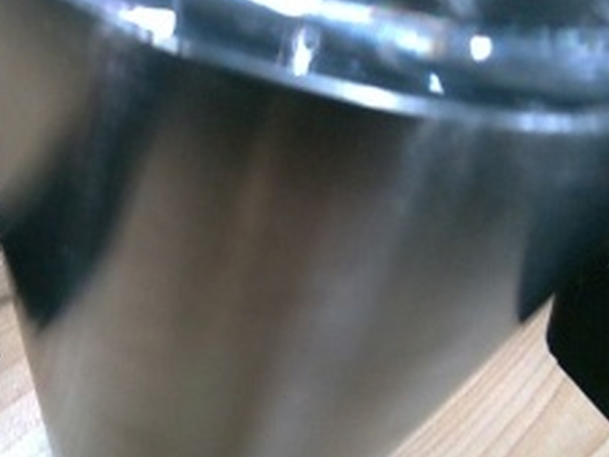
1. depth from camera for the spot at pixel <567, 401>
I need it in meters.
0.225 m or so.
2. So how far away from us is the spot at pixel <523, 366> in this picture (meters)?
0.232 m, roughly.
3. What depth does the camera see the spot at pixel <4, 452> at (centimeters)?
Roughly 16.4 cm from the viewpoint.
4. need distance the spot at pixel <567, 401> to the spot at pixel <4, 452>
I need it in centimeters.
~19.5 cm
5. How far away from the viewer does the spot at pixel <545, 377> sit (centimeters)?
23.0 cm or so.
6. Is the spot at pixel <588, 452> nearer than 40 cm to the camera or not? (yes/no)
Yes
